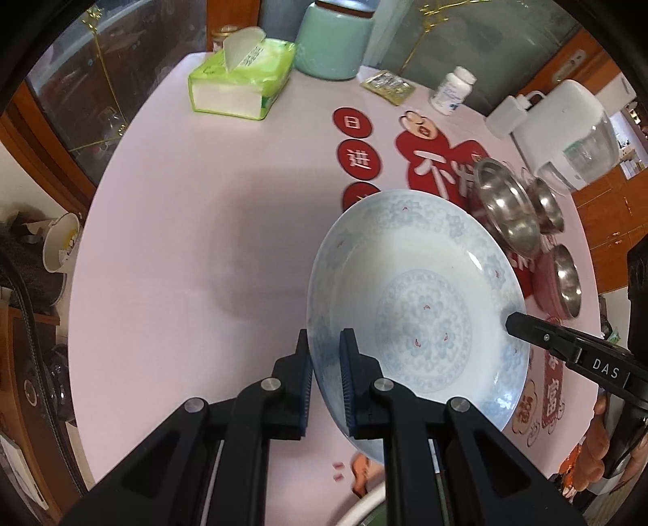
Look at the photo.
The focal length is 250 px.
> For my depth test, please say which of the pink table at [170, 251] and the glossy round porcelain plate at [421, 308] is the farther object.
The pink table is more distant.
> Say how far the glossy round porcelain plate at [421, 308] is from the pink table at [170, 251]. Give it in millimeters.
Best guess: 209mm.
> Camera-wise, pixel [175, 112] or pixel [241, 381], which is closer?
The nearer one is pixel [241, 381].
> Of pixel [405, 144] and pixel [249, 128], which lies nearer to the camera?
Pixel [249, 128].
